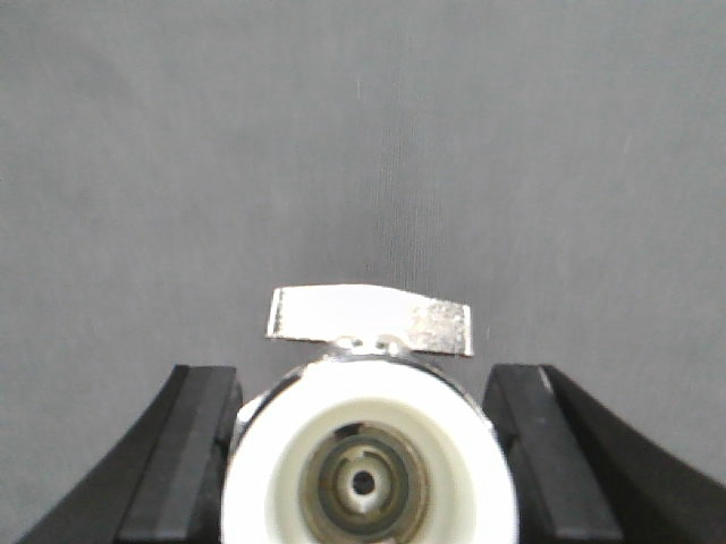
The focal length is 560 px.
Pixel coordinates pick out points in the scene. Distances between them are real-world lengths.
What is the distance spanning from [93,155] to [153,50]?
123mm

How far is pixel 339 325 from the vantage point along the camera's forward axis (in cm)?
13.3

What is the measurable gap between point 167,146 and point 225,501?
0.42 meters

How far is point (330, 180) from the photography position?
46.0 centimetres

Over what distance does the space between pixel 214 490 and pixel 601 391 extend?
1.176 ft

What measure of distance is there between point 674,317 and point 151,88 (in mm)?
464

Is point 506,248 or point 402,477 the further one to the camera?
point 506,248

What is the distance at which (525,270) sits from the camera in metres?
0.43

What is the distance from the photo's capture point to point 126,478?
3.22 inches

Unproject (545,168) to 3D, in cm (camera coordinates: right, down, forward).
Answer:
(15.5, -7.2, 47.6)

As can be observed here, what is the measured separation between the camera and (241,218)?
440 millimetres

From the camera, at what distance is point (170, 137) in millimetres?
473

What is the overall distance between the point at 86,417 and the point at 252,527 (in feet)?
1.08

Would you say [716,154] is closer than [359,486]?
No

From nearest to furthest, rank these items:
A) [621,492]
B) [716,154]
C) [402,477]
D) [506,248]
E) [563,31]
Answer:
[621,492] < [402,477] < [506,248] < [716,154] < [563,31]

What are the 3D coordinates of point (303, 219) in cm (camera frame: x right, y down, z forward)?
(-4.6, -2.7, 44.2)

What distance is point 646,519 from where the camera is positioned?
72 millimetres

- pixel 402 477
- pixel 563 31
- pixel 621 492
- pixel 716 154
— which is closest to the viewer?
pixel 621 492

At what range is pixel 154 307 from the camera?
0.40 metres

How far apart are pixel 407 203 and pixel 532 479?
0.38 m

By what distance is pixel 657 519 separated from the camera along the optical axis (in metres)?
0.07

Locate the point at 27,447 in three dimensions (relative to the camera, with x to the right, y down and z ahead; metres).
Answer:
(-0.212, 0.123, 0.359)

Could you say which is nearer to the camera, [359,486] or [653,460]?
[653,460]
